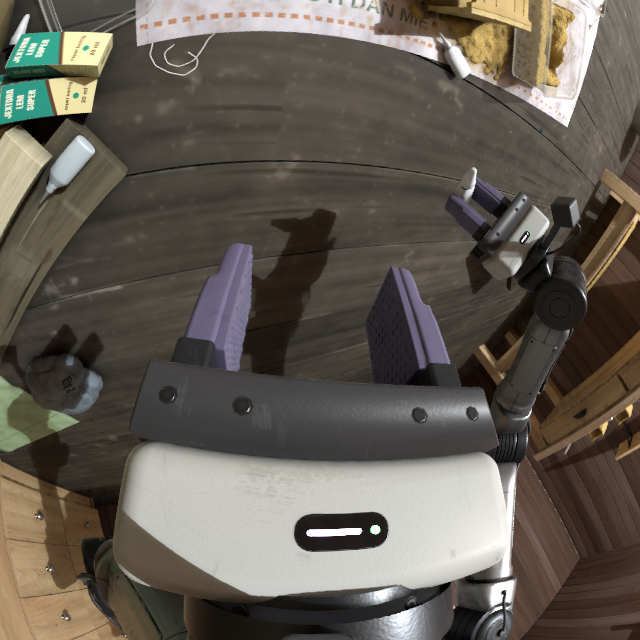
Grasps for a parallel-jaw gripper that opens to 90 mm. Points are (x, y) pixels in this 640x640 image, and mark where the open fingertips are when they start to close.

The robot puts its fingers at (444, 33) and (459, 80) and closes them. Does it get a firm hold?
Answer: Yes

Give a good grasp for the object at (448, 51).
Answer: [[440, 61], [458, 46]]

